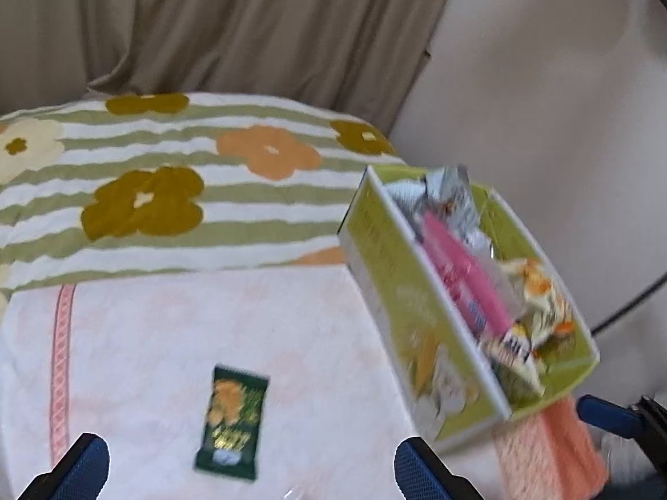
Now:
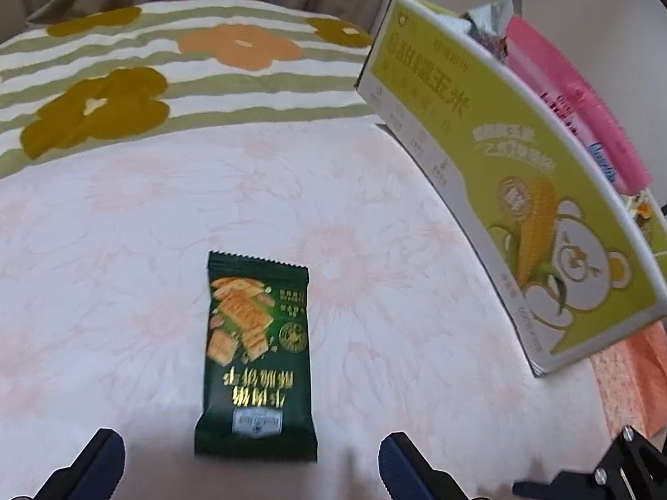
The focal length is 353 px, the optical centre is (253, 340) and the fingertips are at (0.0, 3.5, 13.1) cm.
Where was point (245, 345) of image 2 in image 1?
[226, 418]
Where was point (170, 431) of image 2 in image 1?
[183, 455]
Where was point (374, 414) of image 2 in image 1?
[293, 463]
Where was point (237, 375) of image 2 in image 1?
[219, 432]
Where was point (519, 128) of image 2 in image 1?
[420, 293]
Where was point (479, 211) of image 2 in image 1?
[396, 344]
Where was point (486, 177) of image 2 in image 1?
[400, 322]
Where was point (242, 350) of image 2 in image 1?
[224, 420]
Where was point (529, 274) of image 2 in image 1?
[421, 388]
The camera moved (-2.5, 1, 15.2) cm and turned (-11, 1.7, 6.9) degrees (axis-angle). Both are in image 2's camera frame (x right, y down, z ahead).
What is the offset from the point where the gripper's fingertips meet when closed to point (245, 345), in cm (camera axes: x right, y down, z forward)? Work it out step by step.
Match in image 1: (226, 418)
Lens distortion: too large to triangulate
Estimated depth ≈ 16.0 cm
Right of the camera = (x - centre x) × depth / focal length = (245 - 253) × 16.0 / 353 = -0.4 cm
Down from the camera = (y - centre y) × depth / focal length = (345 - 340) × 16.0 / 353 = 0.2 cm
Offset = (right, down, depth) - fingertips = (-0.4, 0.2, 16.0) - (0.0, 3.5, 13.1) = (-0.4, -3.3, 2.9) cm
Would the fingertips close on that exact spot? no
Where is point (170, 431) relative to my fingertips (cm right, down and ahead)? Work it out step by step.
Match in image 1: (183, 455)
Lens distortion: too large to triangulate
Estimated depth ≈ 14.8 cm
Right of the camera ≈ -3.6 cm
Down from the camera ≈ 4.0 cm
Offset = (right, down, depth) - fingertips = (-3.6, 4.0, 14.8) - (0.0, 3.5, 13.1) = (-3.6, 0.5, 1.7) cm
Would the fingertips close on that exact spot? no
